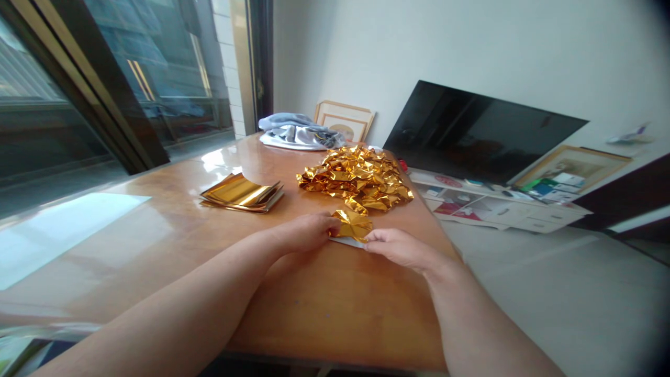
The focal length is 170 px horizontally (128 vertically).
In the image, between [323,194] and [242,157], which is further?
[242,157]

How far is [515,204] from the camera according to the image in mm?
1596

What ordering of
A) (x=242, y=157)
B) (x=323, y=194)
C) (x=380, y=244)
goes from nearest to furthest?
(x=380, y=244), (x=323, y=194), (x=242, y=157)

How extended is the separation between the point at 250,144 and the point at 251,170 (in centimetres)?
37.6

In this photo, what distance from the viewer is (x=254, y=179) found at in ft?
5.67

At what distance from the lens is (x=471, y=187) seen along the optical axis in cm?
150.0

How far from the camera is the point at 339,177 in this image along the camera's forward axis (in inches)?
18.36

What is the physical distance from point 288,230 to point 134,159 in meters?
0.79

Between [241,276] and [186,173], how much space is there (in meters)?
0.49

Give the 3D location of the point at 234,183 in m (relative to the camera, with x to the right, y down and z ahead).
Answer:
(-0.248, -0.034, 0.405)

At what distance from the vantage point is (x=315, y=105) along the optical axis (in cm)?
139.8

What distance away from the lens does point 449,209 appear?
1.74 m

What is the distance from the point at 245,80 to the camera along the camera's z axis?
103.2 cm

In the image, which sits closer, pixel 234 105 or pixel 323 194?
pixel 323 194

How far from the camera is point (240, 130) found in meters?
1.35

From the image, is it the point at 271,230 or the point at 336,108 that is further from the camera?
the point at 336,108

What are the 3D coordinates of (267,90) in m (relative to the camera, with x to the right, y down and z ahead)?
(-0.479, -0.939, 1.152)

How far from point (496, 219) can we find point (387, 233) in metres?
2.15

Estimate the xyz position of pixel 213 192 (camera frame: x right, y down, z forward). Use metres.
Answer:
(-0.272, -0.002, 0.370)

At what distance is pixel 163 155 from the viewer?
2.134 feet

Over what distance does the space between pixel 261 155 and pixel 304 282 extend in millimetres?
1438

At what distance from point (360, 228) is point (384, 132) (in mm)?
1274

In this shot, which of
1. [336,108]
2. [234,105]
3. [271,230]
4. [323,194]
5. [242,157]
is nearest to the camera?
[271,230]
